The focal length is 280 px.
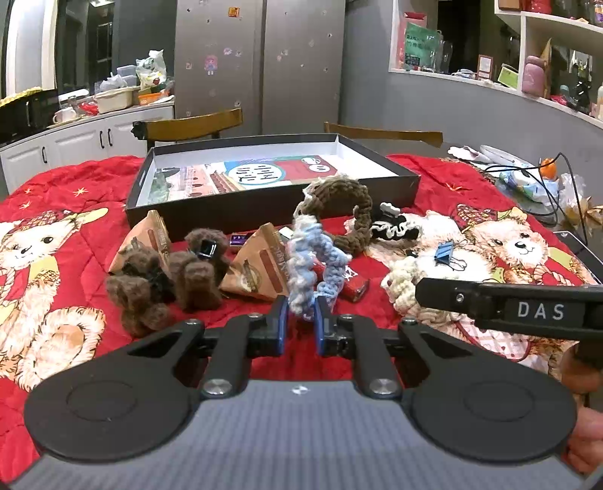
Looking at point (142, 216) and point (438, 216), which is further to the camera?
point (438, 216)

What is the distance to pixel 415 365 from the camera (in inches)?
2.90

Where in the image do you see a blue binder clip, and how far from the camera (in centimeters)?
(445, 254), 24.0 centimeters

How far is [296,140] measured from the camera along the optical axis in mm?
463

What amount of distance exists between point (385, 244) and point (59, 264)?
324mm

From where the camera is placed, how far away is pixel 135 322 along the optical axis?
14.9 centimetres

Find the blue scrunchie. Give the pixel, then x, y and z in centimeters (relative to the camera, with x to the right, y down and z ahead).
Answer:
[313,260], at (0.6, 1.2, 14.9)

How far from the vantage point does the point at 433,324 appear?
172 mm

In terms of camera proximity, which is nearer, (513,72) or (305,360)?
(305,360)

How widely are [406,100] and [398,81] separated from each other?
0.117 metres

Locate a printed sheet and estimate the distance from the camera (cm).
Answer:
[260, 175], 38.0 cm

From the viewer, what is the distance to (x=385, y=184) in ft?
0.996

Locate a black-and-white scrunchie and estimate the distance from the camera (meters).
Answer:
(394,228), 0.244 meters

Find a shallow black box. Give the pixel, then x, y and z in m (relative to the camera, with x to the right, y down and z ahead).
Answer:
[400,181], at (0.114, -0.065, 0.309)

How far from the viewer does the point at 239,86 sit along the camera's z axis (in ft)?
4.225

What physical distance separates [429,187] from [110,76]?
226.2 centimetres

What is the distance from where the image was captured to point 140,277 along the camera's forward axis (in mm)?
149

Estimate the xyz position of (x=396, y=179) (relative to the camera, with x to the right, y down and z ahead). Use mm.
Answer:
(108, -66, 306)

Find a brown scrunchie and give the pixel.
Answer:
[349, 211]

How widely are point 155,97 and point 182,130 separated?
0.831 meters

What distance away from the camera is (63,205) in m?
0.304

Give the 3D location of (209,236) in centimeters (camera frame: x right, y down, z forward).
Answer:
(-6.4, 0.0, 19.1)
